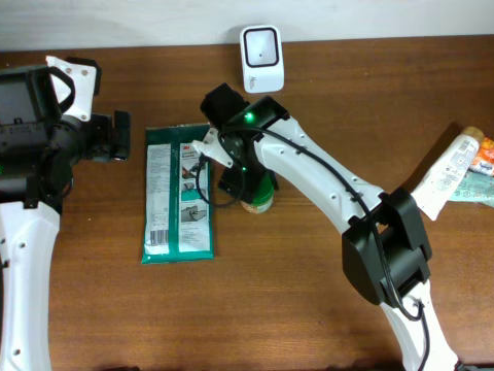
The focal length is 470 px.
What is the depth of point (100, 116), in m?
0.612
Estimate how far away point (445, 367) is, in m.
0.654
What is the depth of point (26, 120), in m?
0.488
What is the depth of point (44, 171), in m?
0.459
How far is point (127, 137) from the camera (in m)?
0.644
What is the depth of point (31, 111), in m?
0.485
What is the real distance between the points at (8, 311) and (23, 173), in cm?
12.8
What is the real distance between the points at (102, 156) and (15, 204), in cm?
20.3
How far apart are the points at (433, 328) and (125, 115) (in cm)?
49.9
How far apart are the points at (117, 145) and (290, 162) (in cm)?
24.5
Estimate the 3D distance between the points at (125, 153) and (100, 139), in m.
0.041
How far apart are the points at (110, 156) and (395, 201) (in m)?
0.375
